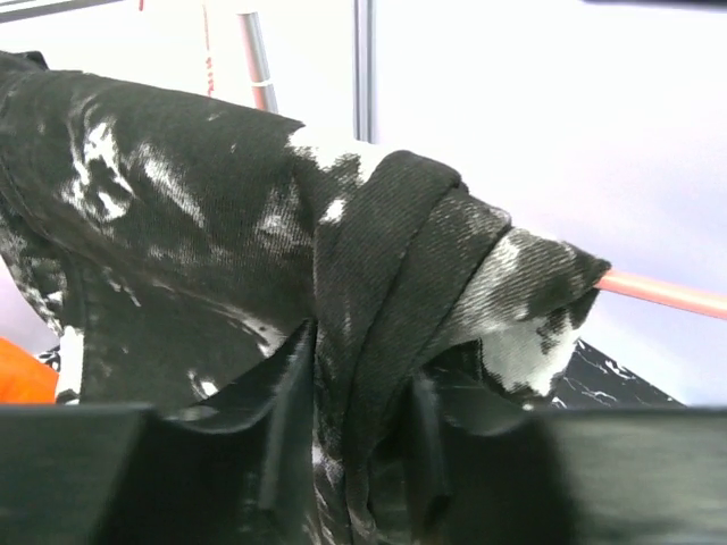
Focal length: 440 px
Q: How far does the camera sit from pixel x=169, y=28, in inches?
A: 20.7in
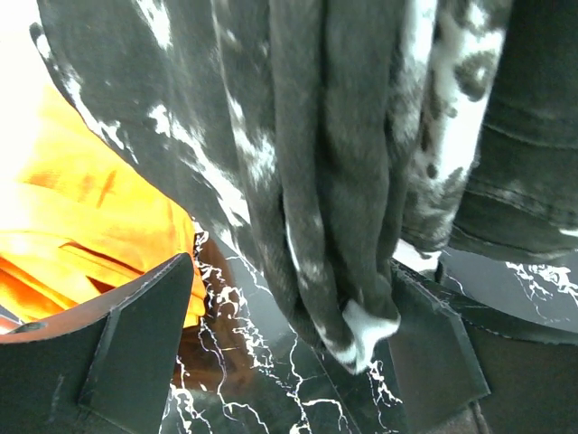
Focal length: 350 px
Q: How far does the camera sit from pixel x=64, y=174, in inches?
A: 13.7in
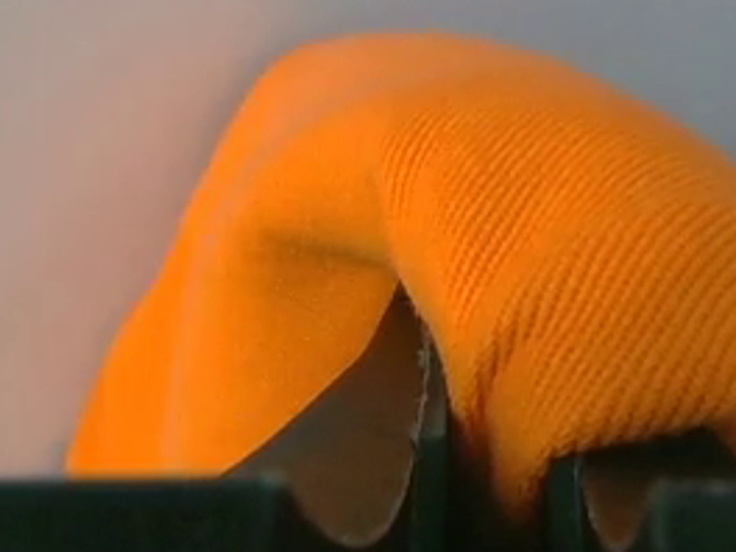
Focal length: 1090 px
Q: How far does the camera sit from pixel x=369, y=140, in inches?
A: 4.8in
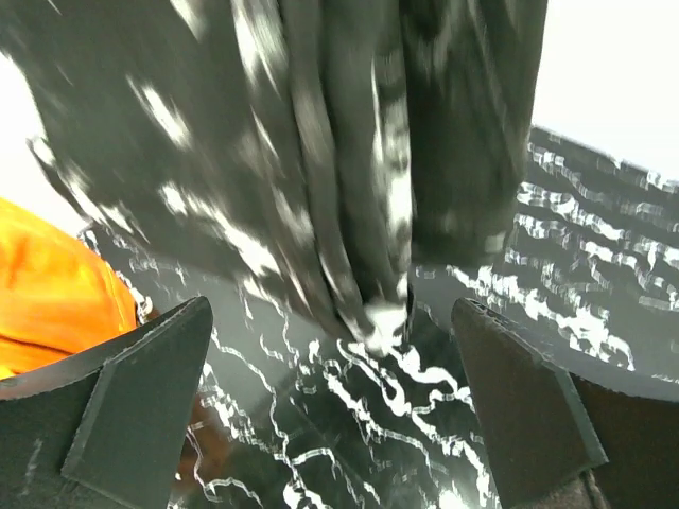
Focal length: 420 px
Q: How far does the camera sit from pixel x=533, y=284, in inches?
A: 18.2in
